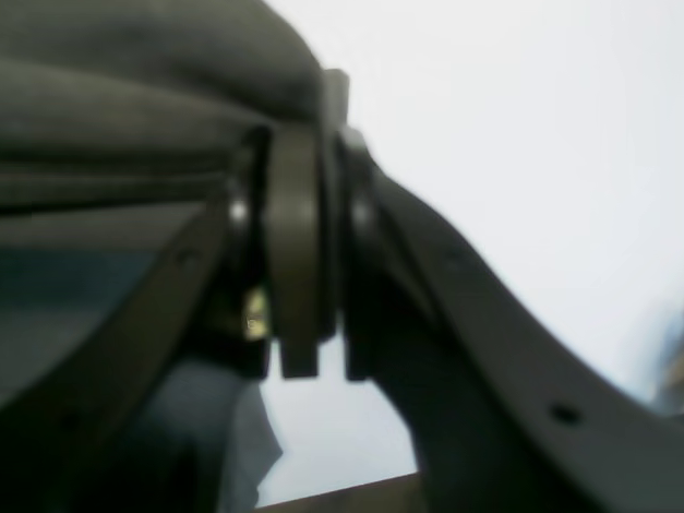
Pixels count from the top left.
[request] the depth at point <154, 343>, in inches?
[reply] Roughly 3 in.
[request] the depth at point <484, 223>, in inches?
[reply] Roughly 13 in.
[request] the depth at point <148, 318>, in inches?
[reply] Roughly 3 in.
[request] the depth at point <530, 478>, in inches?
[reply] Roughly 2 in.
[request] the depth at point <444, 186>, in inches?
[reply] Roughly 12 in.
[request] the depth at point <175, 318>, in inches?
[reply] Roughly 3 in.
